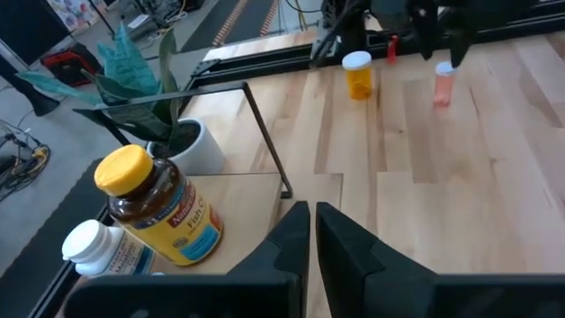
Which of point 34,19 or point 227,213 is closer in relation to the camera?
point 227,213

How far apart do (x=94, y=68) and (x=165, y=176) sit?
12.393 feet

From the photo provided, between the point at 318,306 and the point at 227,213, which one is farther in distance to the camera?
the point at 227,213

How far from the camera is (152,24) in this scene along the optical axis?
382.1 cm

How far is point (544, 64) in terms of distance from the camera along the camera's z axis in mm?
428

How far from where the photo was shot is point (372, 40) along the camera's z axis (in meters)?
0.57

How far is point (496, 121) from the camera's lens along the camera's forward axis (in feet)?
1.27

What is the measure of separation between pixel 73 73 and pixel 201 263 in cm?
388.0

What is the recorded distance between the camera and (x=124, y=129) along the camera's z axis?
0.39 m

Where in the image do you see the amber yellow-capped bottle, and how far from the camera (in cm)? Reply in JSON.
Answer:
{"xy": [148, 210], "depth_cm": 25.5}

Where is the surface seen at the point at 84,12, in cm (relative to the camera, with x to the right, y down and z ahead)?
(-292.3, -216.0, 431.6)

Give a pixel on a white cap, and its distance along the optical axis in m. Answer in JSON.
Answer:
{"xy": [356, 59], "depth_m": 0.459}

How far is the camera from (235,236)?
0.33m

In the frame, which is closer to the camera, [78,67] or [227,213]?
[227,213]

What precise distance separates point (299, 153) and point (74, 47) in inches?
148.34

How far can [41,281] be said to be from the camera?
1599 millimetres

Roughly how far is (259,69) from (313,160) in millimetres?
300

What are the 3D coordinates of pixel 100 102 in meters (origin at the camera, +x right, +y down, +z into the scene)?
(-0.224, -0.069, 0.359)

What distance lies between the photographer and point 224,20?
3366 millimetres
